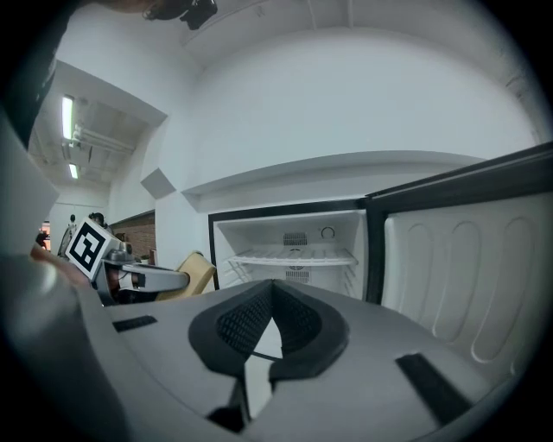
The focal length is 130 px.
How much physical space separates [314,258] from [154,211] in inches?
67.09

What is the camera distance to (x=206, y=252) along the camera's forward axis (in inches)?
35.69

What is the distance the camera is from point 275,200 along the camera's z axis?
2.448 ft

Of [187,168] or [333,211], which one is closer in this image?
[333,211]

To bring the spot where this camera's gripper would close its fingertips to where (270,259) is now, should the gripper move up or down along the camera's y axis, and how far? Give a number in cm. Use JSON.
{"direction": "down", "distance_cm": 6.8}

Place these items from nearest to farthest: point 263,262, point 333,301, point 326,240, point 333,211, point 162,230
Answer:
point 333,301, point 333,211, point 263,262, point 326,240, point 162,230

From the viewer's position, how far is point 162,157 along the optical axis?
0.68 metres

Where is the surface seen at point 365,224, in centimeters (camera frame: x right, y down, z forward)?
(17.4, 1.3, 22.6)

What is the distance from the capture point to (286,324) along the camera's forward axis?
0.08m

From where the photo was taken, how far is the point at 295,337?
69 mm

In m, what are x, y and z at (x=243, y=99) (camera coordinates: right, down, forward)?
(-0.213, -0.775, 0.671)

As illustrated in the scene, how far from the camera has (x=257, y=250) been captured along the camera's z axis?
50.6 centimetres

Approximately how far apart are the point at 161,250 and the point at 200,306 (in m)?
1.25

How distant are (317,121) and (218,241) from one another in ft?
2.18

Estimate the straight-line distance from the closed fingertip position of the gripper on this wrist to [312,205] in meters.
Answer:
0.20

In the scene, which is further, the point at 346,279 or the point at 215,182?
the point at 215,182

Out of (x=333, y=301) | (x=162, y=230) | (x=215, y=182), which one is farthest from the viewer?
(x=162, y=230)

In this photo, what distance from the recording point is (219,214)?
0.35 metres

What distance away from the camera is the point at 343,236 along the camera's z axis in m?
0.42

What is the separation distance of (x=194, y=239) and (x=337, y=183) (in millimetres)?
1056

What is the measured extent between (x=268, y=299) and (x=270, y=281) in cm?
1.5

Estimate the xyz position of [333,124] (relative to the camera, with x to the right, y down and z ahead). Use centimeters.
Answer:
(26.6, -43.0, 50.1)

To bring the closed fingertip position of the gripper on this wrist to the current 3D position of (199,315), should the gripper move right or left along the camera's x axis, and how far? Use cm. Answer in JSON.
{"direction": "left", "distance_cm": 3.0}

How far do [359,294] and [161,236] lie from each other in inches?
51.50

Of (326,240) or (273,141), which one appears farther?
(273,141)

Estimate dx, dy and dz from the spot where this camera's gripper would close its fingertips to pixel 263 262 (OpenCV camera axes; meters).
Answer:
(-0.025, 0.070, 0.234)

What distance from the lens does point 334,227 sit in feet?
1.43
